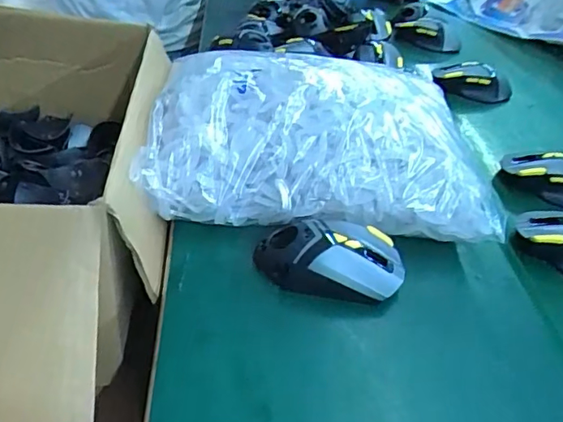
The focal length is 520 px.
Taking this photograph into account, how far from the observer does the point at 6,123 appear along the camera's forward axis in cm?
65.8

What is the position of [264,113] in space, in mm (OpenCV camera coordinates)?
(-16, -92, 489)

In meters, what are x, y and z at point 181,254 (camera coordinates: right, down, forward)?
(-0.086, 0.037, 0.446)

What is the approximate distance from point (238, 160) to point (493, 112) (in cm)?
46.7

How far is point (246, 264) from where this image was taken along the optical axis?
44.0 cm

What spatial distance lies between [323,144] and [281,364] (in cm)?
19.6

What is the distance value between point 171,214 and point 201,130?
8.0 cm

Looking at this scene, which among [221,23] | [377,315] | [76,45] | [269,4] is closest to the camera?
[377,315]

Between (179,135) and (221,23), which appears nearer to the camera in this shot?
(179,135)

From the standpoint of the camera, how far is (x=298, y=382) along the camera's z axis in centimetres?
36.3

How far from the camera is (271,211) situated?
1.504 ft

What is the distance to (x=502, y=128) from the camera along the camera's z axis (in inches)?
28.61

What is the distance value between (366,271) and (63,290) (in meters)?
0.220

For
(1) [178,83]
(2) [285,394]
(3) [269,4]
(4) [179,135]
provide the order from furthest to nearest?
(3) [269,4], (1) [178,83], (4) [179,135], (2) [285,394]

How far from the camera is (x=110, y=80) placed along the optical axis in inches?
25.40

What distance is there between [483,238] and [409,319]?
0.106 meters

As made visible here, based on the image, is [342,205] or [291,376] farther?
[342,205]

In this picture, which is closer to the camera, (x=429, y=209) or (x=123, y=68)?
(x=429, y=209)

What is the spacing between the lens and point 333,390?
36.0 cm

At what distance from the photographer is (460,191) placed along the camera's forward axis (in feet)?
1.475

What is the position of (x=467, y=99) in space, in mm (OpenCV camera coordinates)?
(270, -162, 756)

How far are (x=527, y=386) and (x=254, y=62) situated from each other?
0.391 metres

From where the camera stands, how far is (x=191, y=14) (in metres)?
1.073
